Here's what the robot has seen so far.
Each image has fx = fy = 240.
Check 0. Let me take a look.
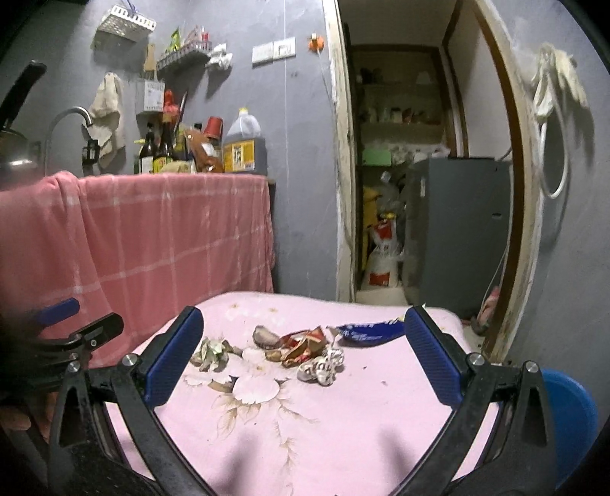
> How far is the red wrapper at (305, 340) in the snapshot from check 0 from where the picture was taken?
I'd say 0.26 metres.
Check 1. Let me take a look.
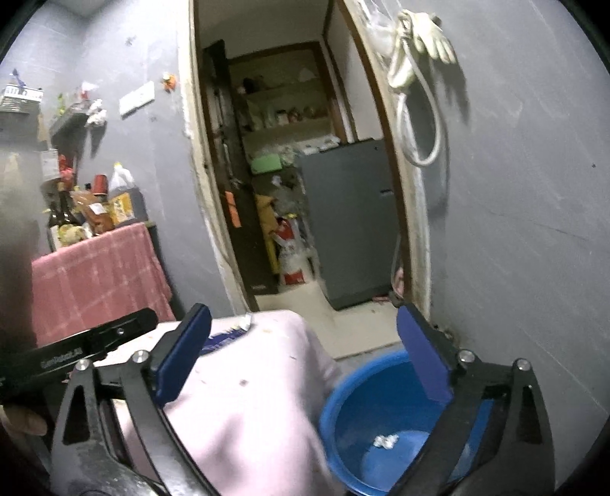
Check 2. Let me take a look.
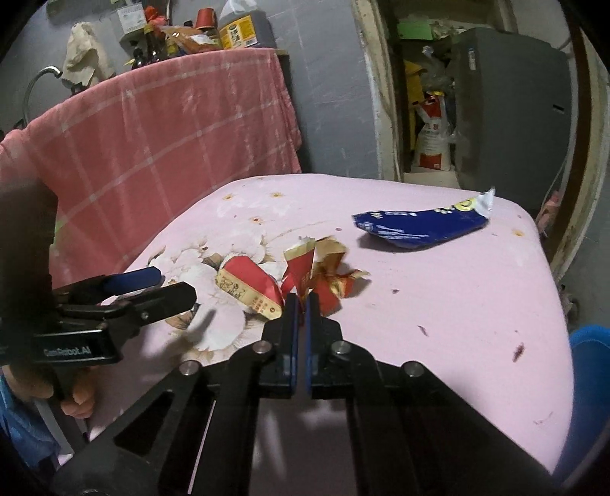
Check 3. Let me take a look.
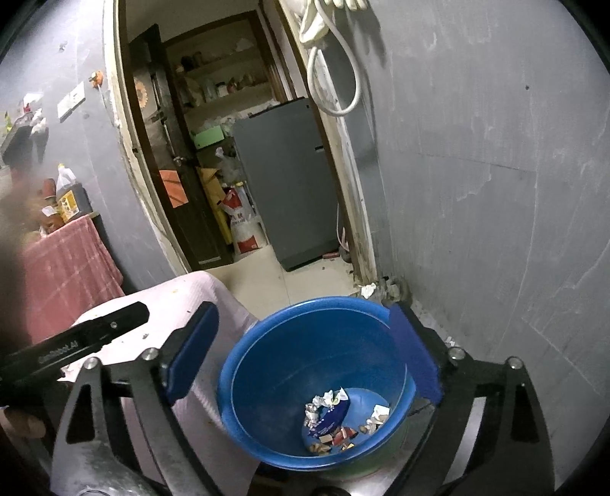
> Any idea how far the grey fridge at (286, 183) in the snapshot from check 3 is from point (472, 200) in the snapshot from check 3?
approx 0.87 metres
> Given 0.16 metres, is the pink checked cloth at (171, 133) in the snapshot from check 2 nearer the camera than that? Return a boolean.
False
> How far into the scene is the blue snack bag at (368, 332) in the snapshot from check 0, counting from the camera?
That's 0.29 metres.
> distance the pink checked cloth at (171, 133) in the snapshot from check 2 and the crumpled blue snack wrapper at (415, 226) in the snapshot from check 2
About 0.34 metres.
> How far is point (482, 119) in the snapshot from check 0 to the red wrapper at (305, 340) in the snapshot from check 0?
About 1.65 metres.
